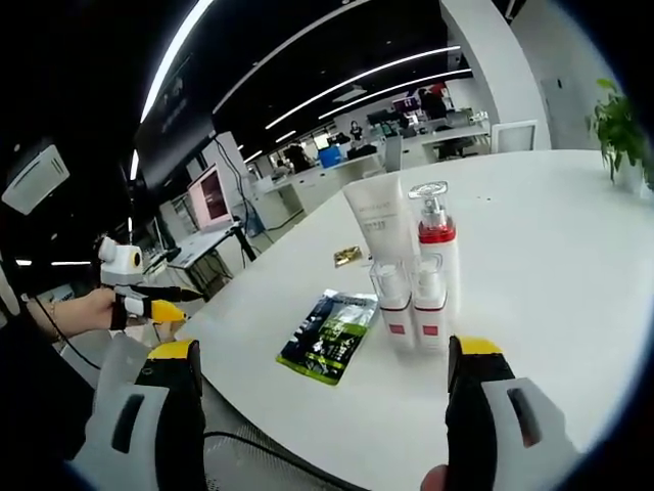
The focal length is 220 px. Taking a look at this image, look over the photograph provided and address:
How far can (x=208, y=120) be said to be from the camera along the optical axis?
19.80 inches

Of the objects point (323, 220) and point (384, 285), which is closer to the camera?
point (384, 285)

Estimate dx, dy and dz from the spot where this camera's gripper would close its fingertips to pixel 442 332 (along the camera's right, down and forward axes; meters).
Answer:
(0.103, 0.028, 0.045)

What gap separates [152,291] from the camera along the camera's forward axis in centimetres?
28.0

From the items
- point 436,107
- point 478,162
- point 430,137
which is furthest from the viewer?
point 436,107

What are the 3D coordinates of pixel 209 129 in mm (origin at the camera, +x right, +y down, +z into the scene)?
(-344, -352, 516)

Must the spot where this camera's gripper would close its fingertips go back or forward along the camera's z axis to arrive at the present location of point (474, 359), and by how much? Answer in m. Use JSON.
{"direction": "back", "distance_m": 0.059}

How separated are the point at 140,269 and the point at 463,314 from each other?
0.49 m

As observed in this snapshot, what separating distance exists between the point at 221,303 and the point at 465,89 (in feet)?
20.13

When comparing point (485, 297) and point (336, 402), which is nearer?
point (336, 402)

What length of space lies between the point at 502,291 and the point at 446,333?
12.8 centimetres

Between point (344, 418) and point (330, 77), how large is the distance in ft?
16.36

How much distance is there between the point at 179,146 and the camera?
1.923 ft

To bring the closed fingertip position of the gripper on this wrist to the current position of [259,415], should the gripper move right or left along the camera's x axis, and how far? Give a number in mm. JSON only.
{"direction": "left", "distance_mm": 94}

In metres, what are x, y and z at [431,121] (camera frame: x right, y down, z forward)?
(1.891, -2.193, 2.988)

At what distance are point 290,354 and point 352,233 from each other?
384 millimetres

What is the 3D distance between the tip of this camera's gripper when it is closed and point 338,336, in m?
0.17

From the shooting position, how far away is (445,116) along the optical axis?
2956 mm

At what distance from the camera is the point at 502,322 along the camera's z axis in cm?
17.8

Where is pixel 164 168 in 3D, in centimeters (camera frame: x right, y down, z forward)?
(-66.1, -32.2, 66.9)

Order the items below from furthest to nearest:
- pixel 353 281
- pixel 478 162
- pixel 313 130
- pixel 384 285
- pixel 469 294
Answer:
1. pixel 313 130
2. pixel 478 162
3. pixel 353 281
4. pixel 469 294
5. pixel 384 285

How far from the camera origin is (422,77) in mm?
3694

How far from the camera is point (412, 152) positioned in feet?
6.61

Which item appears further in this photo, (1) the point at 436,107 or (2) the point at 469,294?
(1) the point at 436,107

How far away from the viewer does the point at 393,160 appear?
6.475 ft

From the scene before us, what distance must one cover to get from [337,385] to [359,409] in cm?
4.5

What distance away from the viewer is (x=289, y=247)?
701mm
